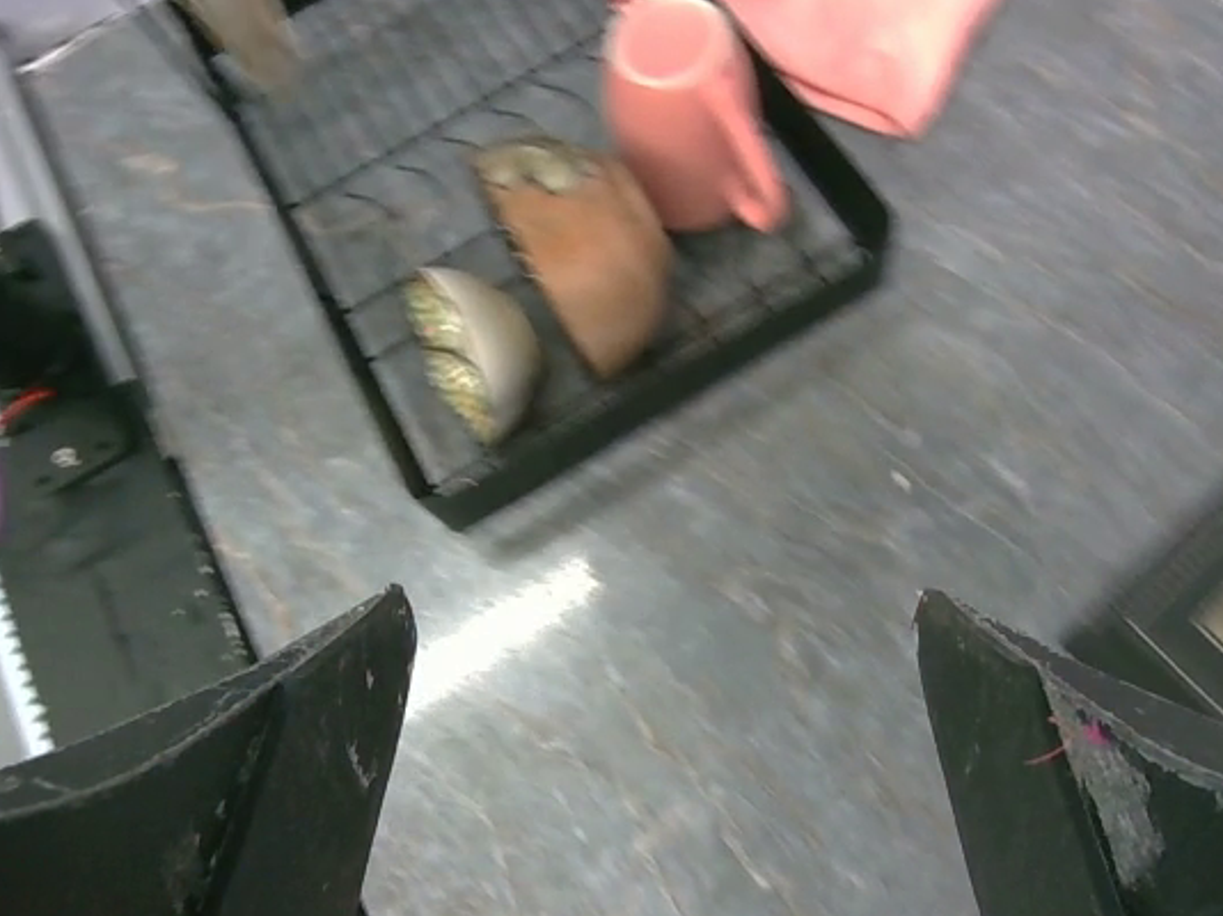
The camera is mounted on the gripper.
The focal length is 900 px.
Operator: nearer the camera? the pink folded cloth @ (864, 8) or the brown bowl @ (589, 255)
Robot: It looks like the brown bowl is nearer.
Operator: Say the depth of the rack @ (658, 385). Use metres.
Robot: 0.452 metres, roughly.
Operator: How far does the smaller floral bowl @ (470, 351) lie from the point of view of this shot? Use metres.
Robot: Around 0.446 metres.
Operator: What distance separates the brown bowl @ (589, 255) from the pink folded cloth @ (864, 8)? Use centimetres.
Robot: Around 29.1 centimetres.
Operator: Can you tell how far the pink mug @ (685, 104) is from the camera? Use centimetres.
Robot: Maybe 43.2 centimetres.
